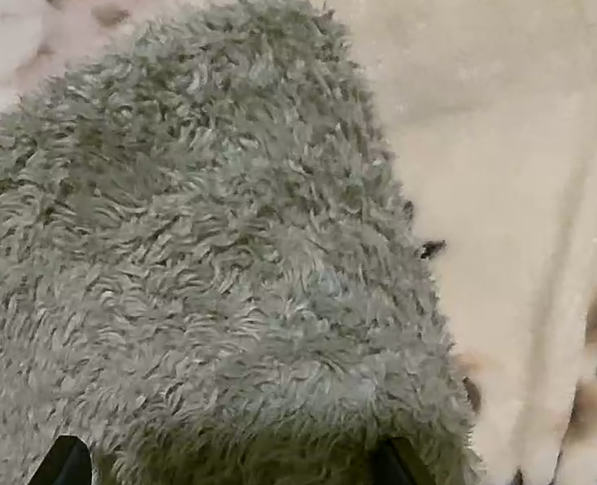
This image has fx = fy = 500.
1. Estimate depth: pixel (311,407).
10.7 centimetres
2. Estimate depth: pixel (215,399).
10.7 centimetres
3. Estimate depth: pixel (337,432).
10.6 centimetres
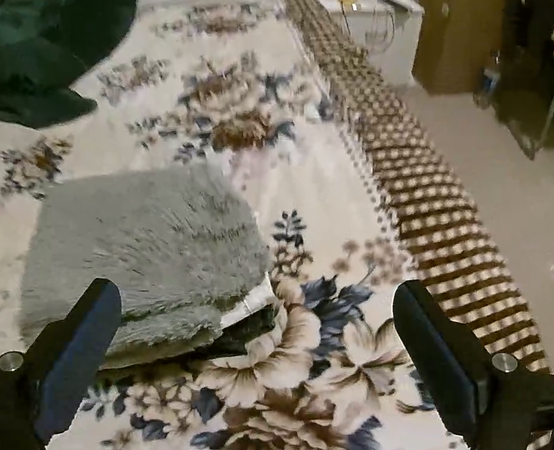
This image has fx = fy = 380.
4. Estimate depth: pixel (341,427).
45.3 centimetres
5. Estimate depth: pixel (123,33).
111.1 centimetres
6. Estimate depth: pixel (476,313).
53.0 centimetres
